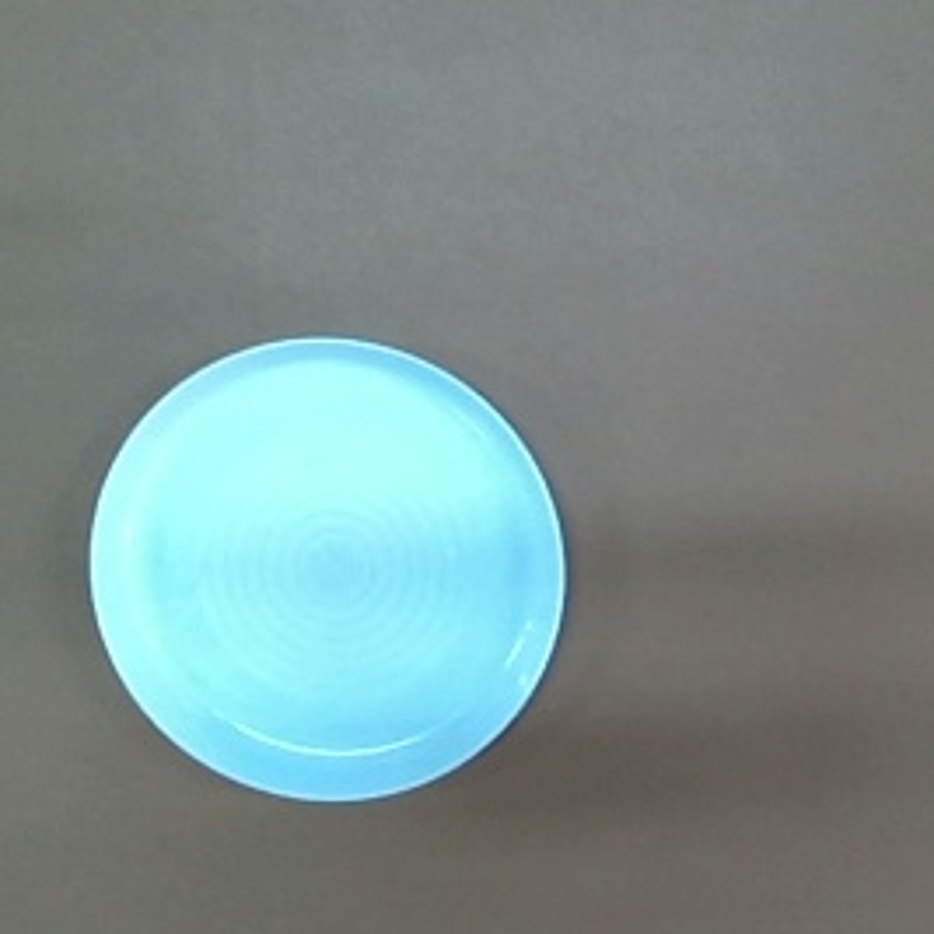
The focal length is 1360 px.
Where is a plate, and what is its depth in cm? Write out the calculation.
Location: (327, 540)
Endpoints: (92, 570), (564, 570)
Span in pixels = 564 − 92 = 472 px
Actual span ≈ 18.4 cm
Depth = focal length × actual span ÷ span in pixels = 1360 × 18.4 ÷ 472 = 53.0 cm
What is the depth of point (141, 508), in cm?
52.4
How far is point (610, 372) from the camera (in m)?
0.530
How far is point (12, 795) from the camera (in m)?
0.555
